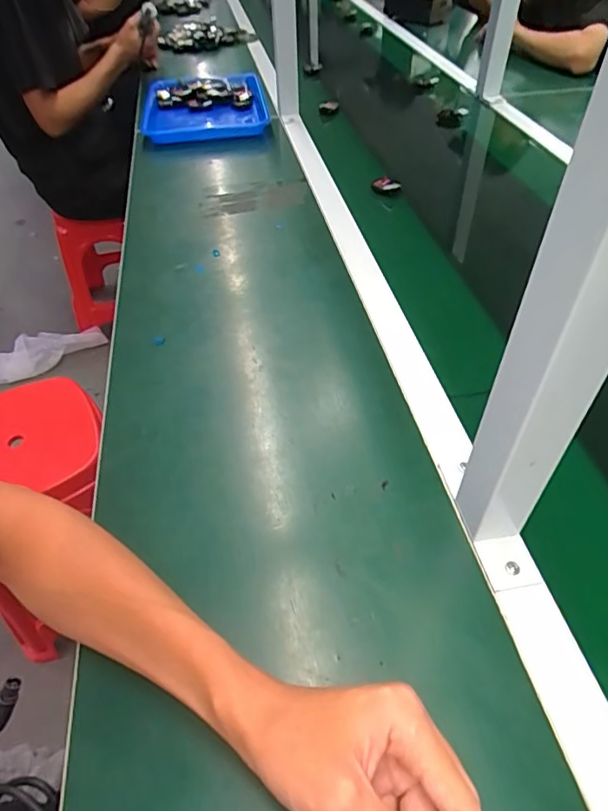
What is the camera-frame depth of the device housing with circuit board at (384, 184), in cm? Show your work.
Edge pixels: (371, 186), (401, 186)
True span parallel to the image plane: about 4.8 cm
Apparent span = 401 - 371 = 30 px
Focal length: about 510 px
Depth = focal length * true span / apparent span = 510 * 4.8 / 30 = 81.6 cm
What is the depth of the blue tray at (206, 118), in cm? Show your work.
Edge pixels: (140, 121), (269, 111)
True span parallel to the image plane: about 26.3 cm
Apparent span = sqrt((269 - 140)^2 + (121 - 111)^2) = 129 px
Depth = focal length * true span / apparent span = 510 * 26.3 / 129 = 104.0 cm
